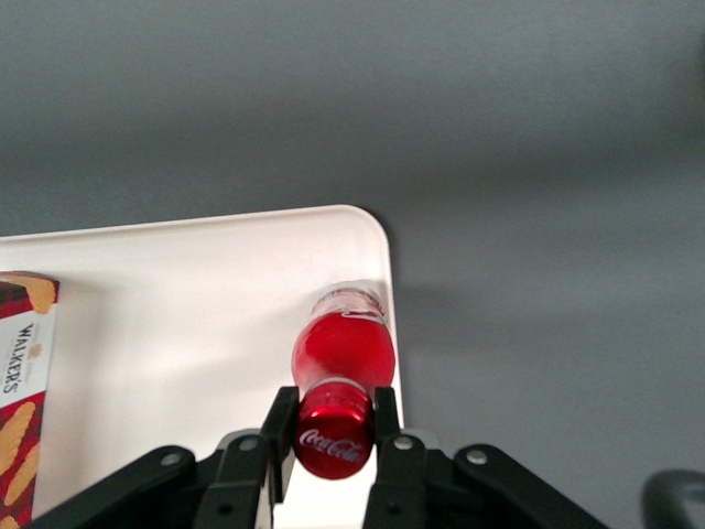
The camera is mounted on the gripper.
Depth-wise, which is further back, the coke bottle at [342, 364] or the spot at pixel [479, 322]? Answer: The spot at pixel [479, 322].
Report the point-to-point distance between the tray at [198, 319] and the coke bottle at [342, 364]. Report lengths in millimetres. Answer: Roughly 202 mm.
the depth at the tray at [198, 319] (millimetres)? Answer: Roughly 336 mm.
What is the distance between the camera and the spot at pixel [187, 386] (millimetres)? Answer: Roughly 340 mm.
